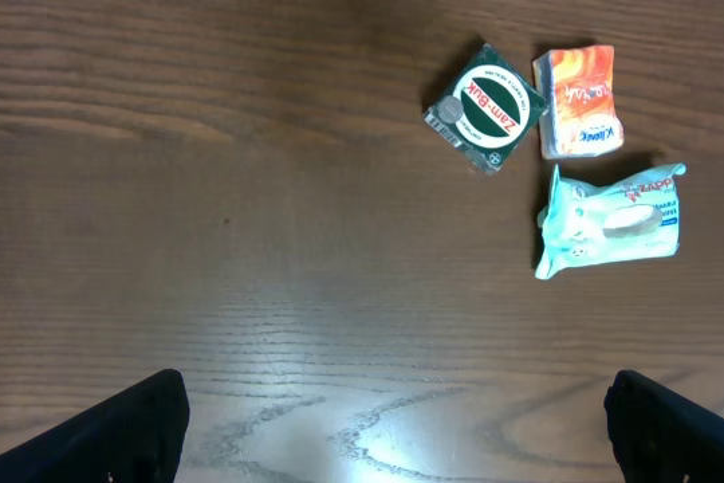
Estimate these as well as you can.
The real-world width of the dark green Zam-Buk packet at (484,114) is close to 6.0 centimetres.
